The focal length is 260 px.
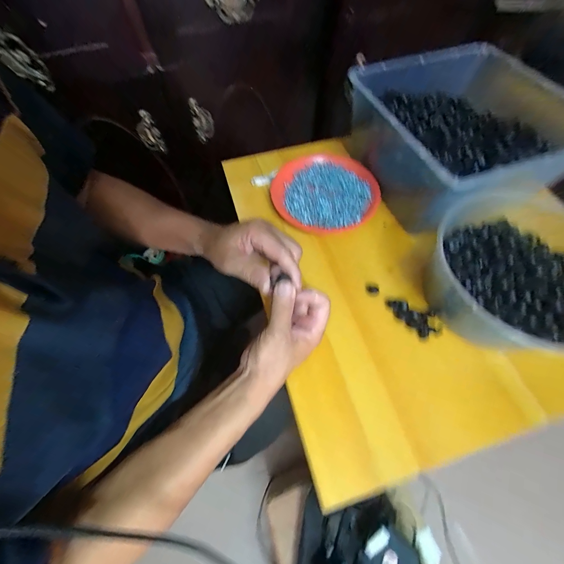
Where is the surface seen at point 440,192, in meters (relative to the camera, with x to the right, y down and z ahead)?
(0.219, -0.124, 0.363)

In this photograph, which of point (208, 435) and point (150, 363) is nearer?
point (208, 435)

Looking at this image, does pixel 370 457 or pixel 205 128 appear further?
pixel 205 128

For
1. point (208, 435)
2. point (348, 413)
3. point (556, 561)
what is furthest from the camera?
point (556, 561)

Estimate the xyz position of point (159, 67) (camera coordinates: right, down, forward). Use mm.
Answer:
(-219, -383, 467)

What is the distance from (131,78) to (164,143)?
123mm

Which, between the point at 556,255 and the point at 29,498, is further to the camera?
the point at 556,255

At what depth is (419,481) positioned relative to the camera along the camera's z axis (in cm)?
67.4

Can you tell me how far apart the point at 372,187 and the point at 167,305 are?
1.309 ft

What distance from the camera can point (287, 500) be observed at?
1.669 feet

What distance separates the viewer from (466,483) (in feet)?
2.460

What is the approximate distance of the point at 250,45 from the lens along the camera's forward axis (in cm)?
59.3

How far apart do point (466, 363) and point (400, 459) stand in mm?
151

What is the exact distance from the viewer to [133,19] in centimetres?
40.8

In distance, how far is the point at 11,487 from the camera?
0.560 ft

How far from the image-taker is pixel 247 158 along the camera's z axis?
1.810 feet

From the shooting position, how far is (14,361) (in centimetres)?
16.8

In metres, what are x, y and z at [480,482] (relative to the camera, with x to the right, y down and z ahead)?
(0.567, 0.575, 0.749)

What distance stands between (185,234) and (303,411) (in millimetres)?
276

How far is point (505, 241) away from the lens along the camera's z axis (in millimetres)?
393

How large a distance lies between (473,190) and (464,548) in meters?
0.932

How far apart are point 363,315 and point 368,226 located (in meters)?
0.173

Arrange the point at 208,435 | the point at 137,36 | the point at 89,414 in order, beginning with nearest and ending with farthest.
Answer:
the point at 89,414, the point at 208,435, the point at 137,36
